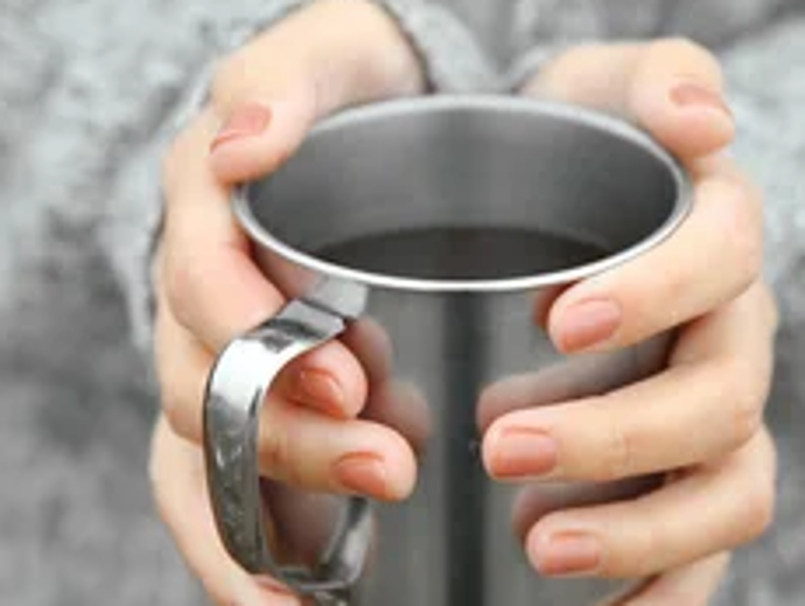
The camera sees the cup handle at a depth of 53.5 cm.
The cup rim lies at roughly 60.2 cm from the camera.
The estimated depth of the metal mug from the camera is 55.5 cm.
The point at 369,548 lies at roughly 58.0 cm from the camera.
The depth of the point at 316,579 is 58.1 cm.
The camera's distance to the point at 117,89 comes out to 66.4 cm.
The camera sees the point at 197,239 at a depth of 58.0 cm.
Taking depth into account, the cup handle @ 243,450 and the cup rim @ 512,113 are 10.0 cm apart.
